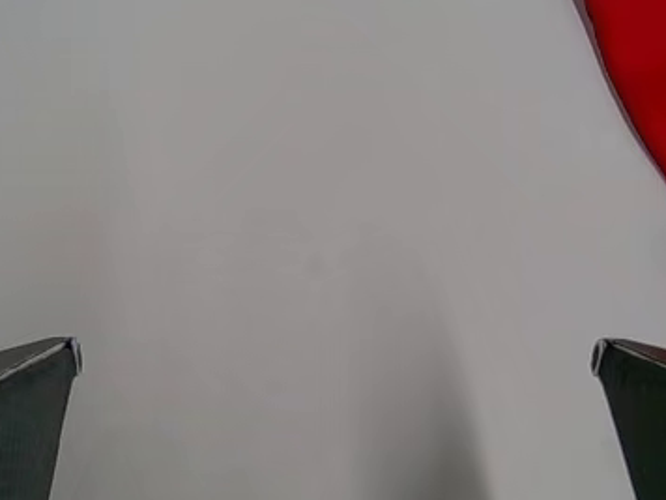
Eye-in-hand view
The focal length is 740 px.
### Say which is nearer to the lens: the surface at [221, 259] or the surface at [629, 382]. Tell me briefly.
Going with the surface at [629, 382].

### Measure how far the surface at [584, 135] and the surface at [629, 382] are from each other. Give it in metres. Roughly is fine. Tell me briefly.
It comes to 0.12 m.

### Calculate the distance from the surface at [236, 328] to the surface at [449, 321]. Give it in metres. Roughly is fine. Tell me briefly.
approx 0.04 m

